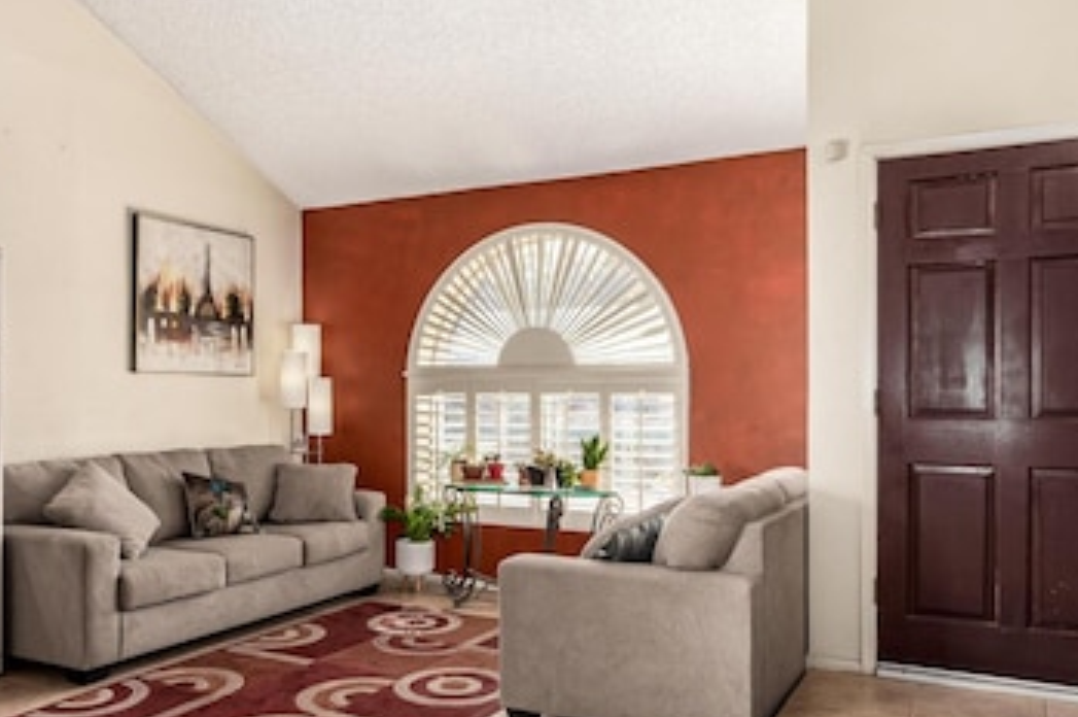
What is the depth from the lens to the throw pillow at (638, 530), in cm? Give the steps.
Edges: (582, 556), (682, 499)
Real size across the line of sight ≈ 42.0 cm
Apparent size = √((682 - 582)² + (556 - 499)²) = 115 px
Focal length ≈ 970 px
Distance from the camera = focal length · real size / apparent size = 970 · 42.0 / 115 = 354.3 cm
